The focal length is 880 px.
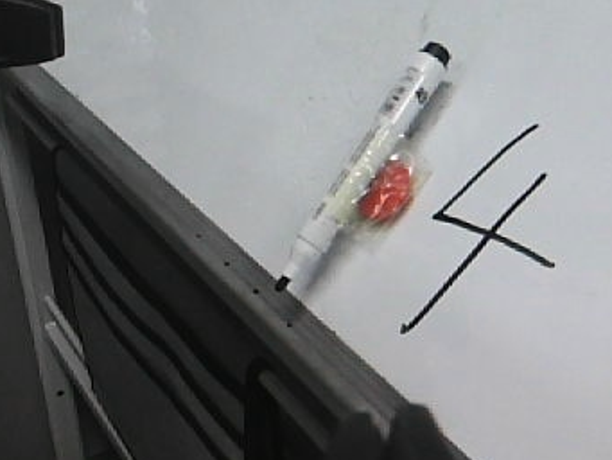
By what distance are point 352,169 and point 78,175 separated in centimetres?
29.9

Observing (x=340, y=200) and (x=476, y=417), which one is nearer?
(x=476, y=417)

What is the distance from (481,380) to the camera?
323 millimetres

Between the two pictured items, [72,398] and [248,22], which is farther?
[72,398]

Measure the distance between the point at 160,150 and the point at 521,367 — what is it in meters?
0.290

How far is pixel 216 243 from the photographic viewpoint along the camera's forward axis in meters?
0.456

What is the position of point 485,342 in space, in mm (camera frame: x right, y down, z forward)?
(68, 43, 329)

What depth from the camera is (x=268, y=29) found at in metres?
0.516

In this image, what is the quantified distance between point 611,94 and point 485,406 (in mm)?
134

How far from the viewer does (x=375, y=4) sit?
0.463 m

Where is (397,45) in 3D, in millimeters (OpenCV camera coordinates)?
(46, -92, 439)

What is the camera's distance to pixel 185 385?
59.6 cm

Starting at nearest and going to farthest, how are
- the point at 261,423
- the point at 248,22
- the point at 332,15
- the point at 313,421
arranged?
1. the point at 313,421
2. the point at 261,423
3. the point at 332,15
4. the point at 248,22

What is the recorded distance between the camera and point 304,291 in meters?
0.402

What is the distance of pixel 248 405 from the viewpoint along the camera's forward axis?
448 millimetres

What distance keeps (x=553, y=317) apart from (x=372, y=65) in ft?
0.598

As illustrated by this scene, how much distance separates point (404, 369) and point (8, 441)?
1.071m

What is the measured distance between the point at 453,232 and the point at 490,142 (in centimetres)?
4.4

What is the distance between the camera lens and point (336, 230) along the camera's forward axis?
1.299ft

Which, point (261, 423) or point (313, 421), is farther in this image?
point (261, 423)

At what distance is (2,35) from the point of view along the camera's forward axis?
0.349m

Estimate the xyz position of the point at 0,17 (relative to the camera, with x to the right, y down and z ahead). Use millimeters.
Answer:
(-114, -80, 346)

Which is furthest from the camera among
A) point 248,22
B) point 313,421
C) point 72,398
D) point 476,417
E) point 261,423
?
point 72,398
